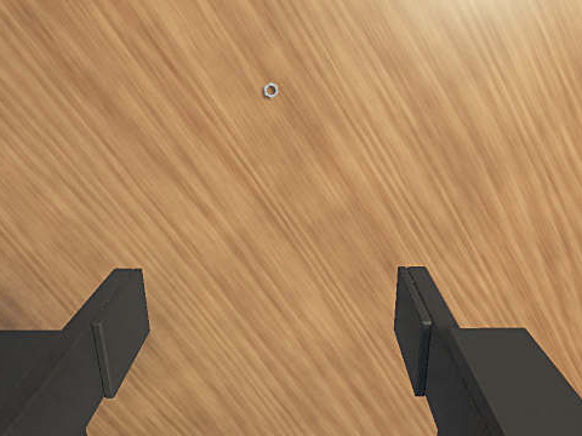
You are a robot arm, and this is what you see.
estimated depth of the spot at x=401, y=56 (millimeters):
349
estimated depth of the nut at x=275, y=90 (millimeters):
352
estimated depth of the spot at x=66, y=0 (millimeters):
337
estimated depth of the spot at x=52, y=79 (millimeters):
354
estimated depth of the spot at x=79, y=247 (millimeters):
398
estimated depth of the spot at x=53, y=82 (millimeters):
355
